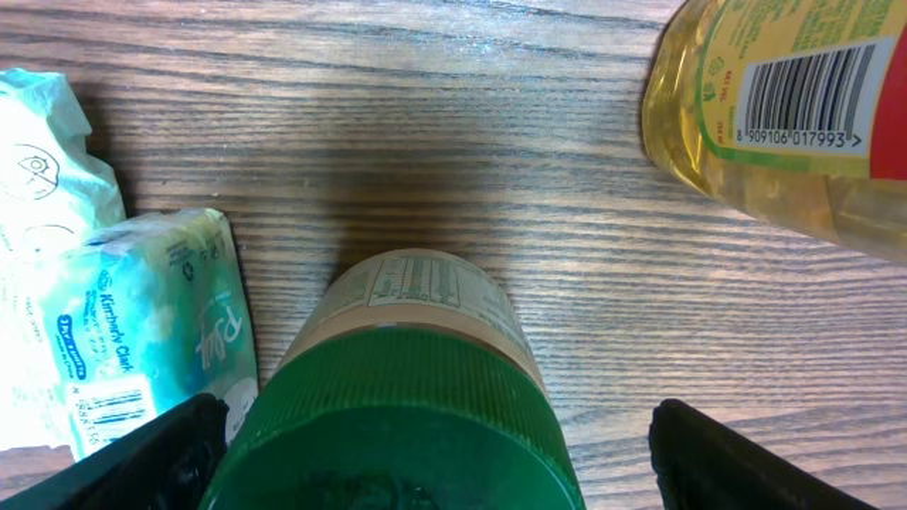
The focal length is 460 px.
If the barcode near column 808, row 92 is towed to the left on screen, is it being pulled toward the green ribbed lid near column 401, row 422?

yes

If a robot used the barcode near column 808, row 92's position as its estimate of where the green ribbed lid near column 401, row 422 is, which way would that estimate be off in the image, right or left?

right

